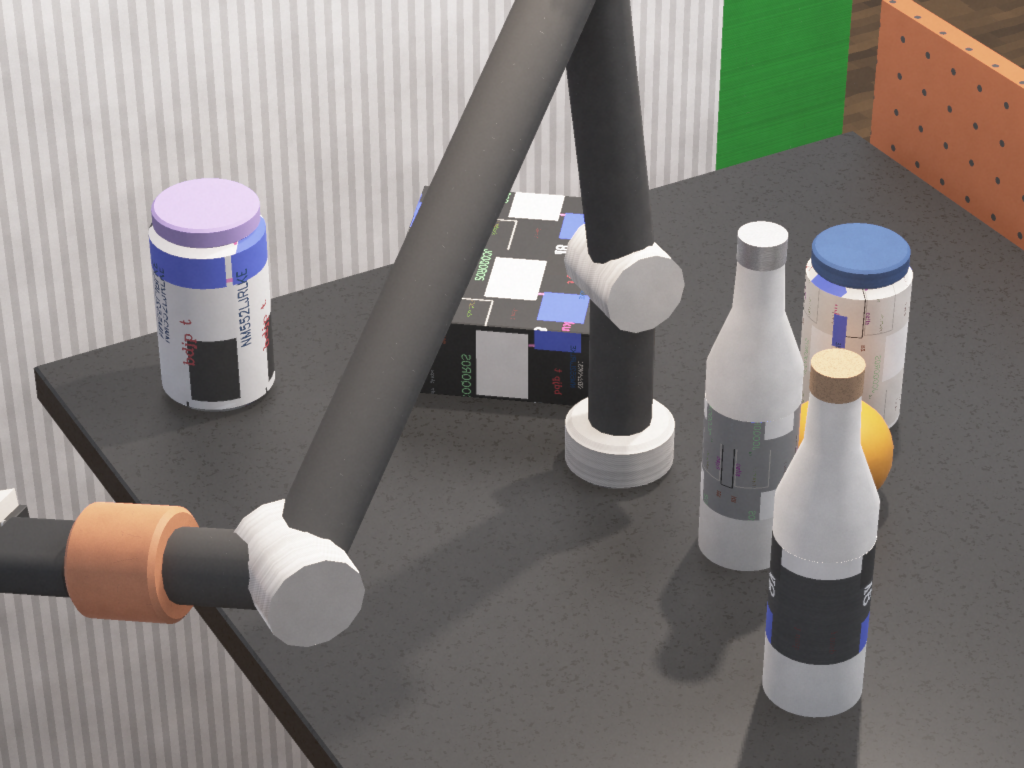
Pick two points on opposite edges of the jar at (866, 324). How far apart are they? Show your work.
Actual span ≈ 7.0 cm
Edge pixels: (803, 318), (907, 328)
Span in the image = sqrt((907 - 803)^2 + (328 - 318)^2) = 104 px
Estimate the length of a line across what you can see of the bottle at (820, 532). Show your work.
Actual span ≈ 5.9 cm
Edge pixels: (772, 528), (876, 537)
Span in the image = sqrt((876 - 772)^2 + (537 - 528)^2) = 104 px
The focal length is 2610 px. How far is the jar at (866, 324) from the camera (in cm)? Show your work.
Distance = focal length * actual span / span in the image = 2610 * 7.0 / 104 = 175.7 cm
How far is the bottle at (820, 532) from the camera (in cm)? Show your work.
Distance = focal length * actual span / span in the image = 2610 * 5.9 / 104 = 148.1 cm
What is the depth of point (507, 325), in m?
1.796
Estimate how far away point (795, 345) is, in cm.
160.2
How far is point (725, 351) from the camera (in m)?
1.595
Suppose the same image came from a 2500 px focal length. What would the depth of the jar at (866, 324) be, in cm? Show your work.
Distance = focal length * actual span / span in the image = 2500 * 7.0 / 104 = 168.3 cm
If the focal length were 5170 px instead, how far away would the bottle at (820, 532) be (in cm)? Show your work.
Distance = focal length * actual span / span in the image = 5170 * 5.9 / 104 = 293.3 cm
